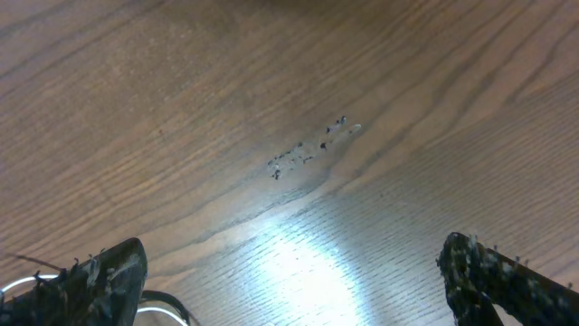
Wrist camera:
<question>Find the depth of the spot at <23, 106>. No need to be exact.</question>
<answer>23 cm.</answer>
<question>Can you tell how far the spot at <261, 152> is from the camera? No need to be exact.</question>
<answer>23 cm.</answer>
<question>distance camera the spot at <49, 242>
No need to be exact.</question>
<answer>25 cm.</answer>
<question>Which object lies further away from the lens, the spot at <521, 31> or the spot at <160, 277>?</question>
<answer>The spot at <160, 277>.</answer>
